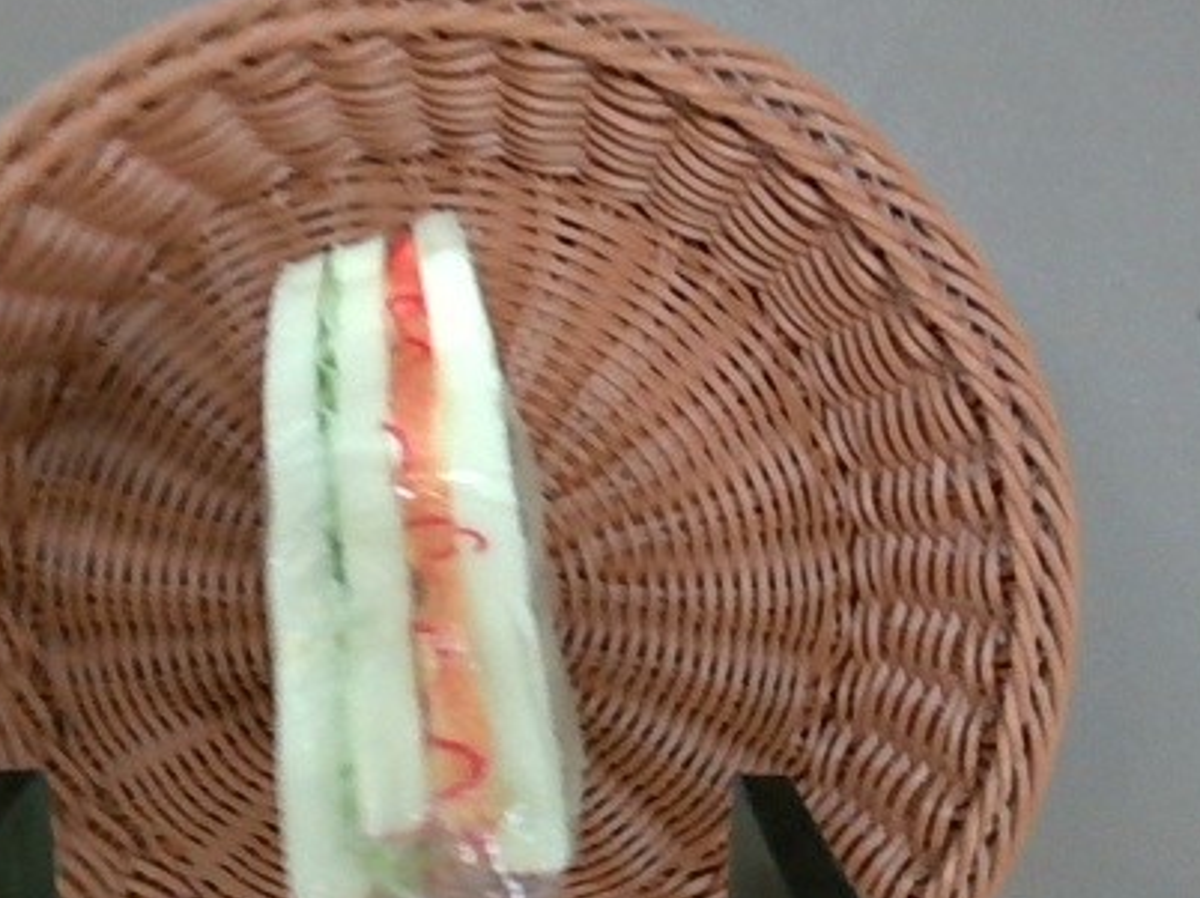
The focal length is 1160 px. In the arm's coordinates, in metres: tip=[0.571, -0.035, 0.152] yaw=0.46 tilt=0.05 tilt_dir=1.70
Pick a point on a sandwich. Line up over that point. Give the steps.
Sandwich: pixel (410, 583)
Going straight down, the gripper lands at: (411, 695)
Error right in the picture ≈ -0.001 m
Error up in the picture ≈ 0.016 m
Picture right, in the arm's axes = (cos(yaw), sin(yaw)) = (cos(0.46), sin(0.46)) = (0.896, 0.444)
Picture up, in the arm's axes = (-sin(yaw), cos(yaw)) = (-0.444, 0.896)
Move = error right × picture right + error up × picture up = -0.001 × (0.896, 0.444) + 0.016 × (-0.444, 0.896) = (-0.008, 0.014) m
Goal = tip + move = (0.571, -0.035) + (-0.008, 0.014) = (0.563, -0.021) m
Distance to move = √((-0.008)² + 0.014²) = 0.016 m
Already lined up (within 0.02 m)? 0.016 < 0.02, so yes
